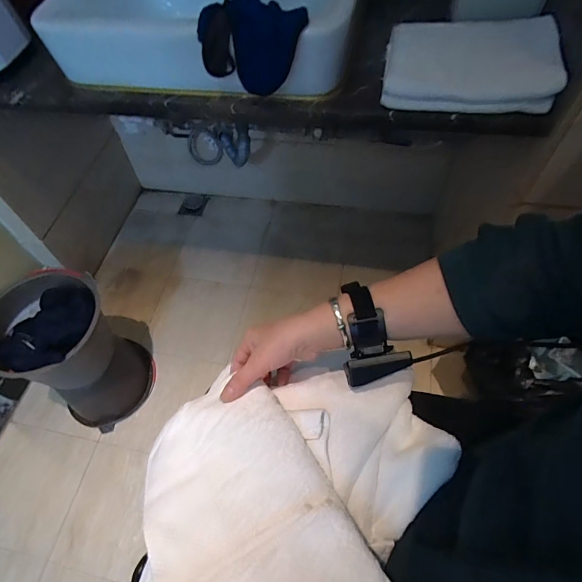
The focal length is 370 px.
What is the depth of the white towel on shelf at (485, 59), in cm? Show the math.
Edge pixels: (383, 71), (567, 71)
True size ≈ 29.8 cm
Size in the image = 567 - 383 = 184 px
Depth = focal length · true size / size in the image = 370 · 29.8 / 184 = 59.9 cm
